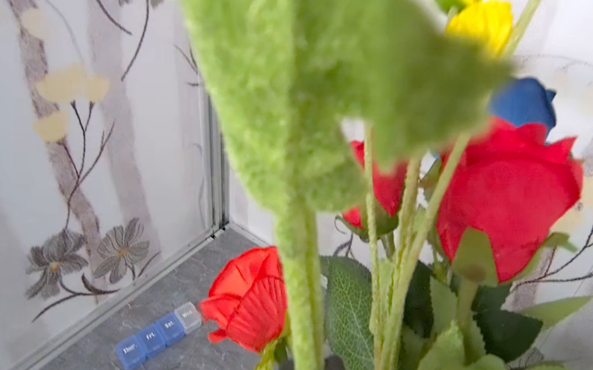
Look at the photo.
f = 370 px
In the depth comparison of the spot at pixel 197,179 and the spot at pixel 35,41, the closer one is the spot at pixel 35,41.
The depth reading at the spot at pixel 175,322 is 60 cm.
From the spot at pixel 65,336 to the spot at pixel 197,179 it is 31 cm.
